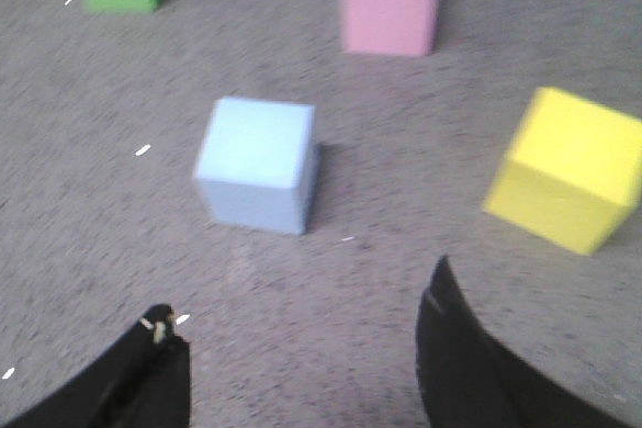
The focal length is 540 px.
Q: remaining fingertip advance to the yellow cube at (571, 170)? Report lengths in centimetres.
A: 17.7 centimetres
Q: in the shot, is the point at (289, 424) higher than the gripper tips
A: no
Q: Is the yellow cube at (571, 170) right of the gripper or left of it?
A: right
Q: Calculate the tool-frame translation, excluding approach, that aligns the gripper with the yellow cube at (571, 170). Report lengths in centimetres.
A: right: 14.6 centimetres and down: 2.0 centimetres
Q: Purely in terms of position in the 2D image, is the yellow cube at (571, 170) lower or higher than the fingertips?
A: higher
